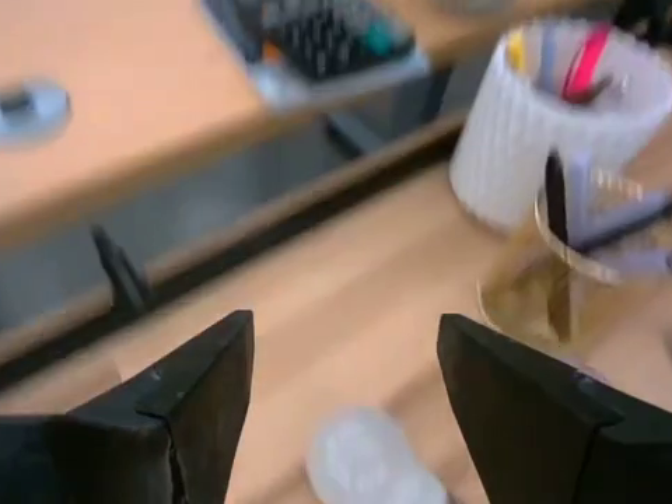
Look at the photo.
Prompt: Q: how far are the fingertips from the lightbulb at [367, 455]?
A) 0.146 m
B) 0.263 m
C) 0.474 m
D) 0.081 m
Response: A

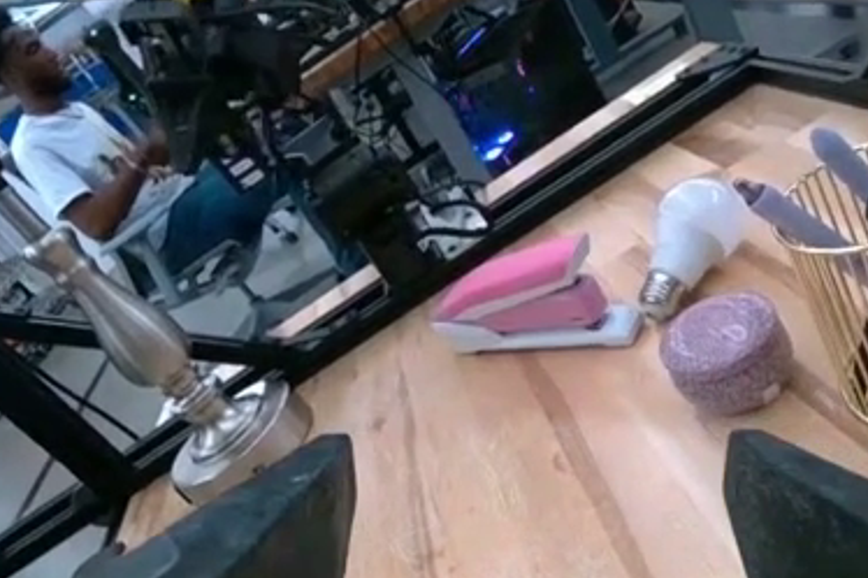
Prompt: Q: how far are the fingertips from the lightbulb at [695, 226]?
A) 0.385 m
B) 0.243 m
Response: A

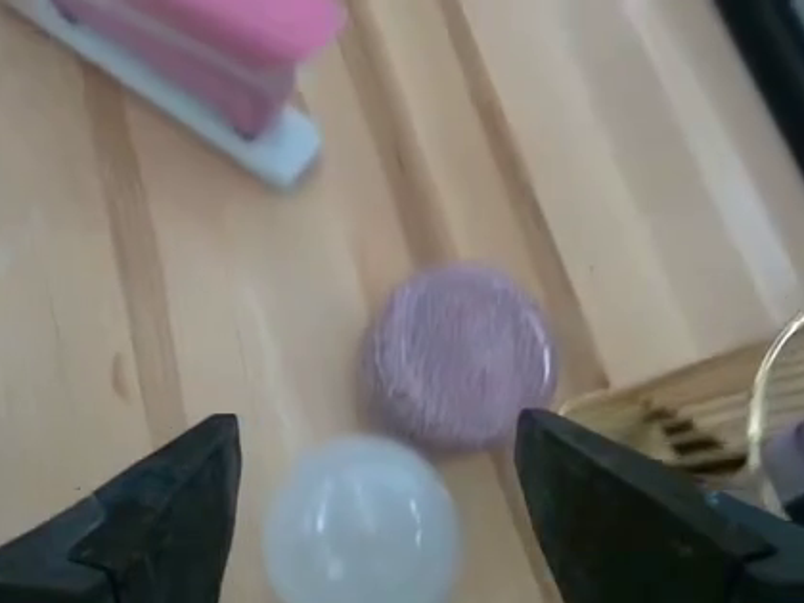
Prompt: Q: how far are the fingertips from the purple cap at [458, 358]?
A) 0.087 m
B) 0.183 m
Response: A

